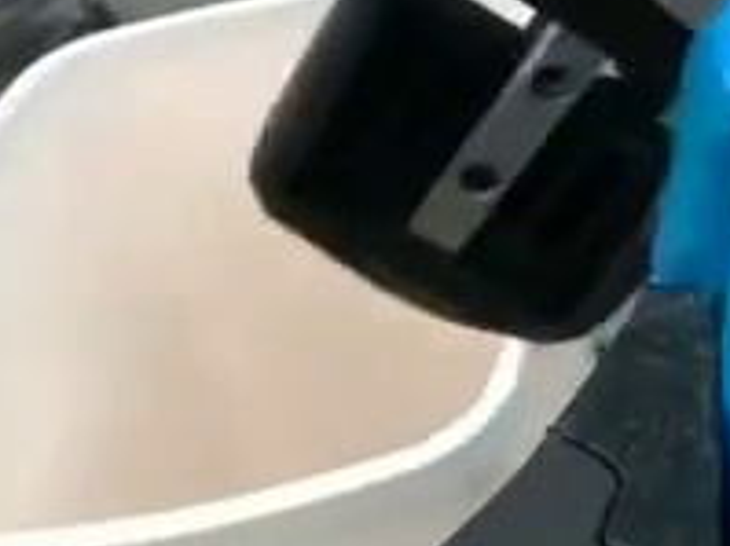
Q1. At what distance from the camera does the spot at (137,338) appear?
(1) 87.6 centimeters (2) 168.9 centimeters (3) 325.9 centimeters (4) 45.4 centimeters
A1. 4

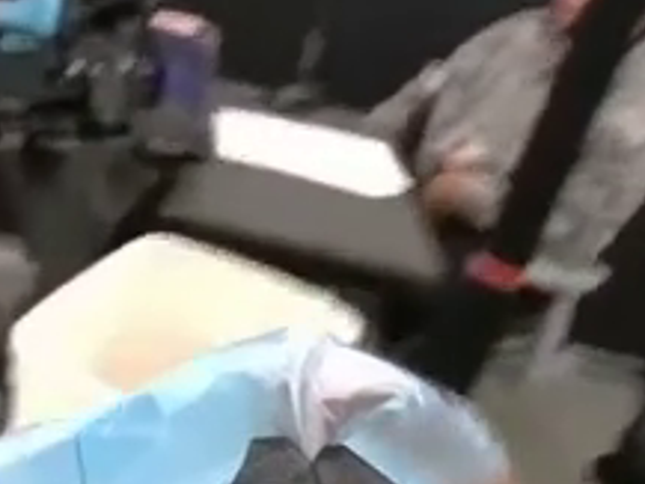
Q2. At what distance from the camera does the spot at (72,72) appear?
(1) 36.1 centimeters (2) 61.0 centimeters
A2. 2

